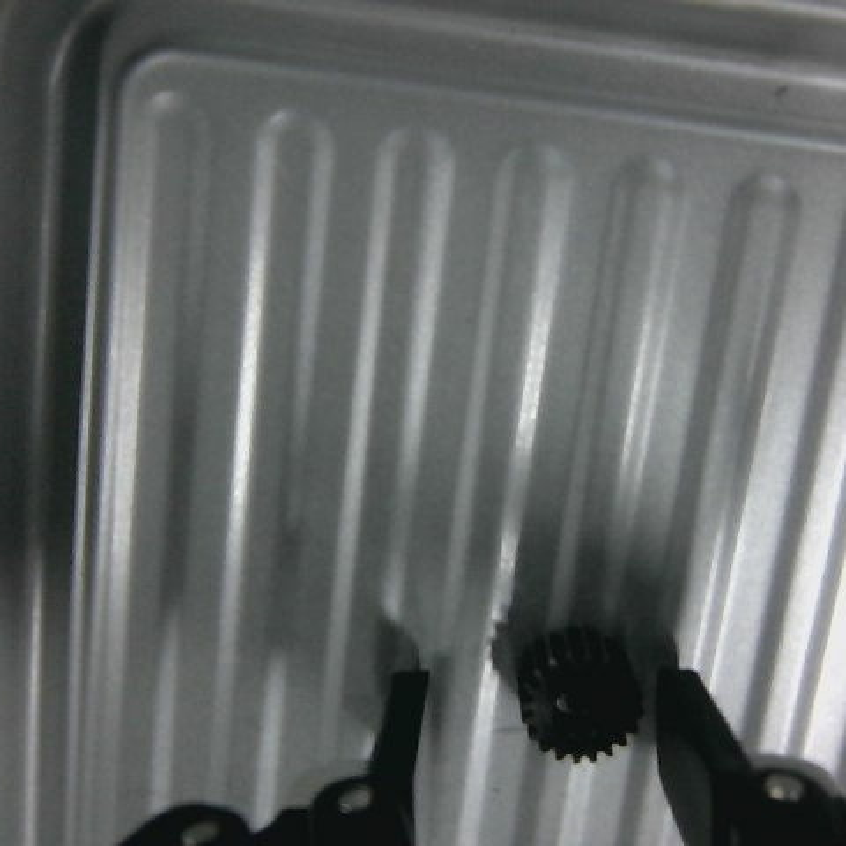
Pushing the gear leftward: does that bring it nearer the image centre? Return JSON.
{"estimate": "yes"}
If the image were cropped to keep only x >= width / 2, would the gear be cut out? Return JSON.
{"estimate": "no"}
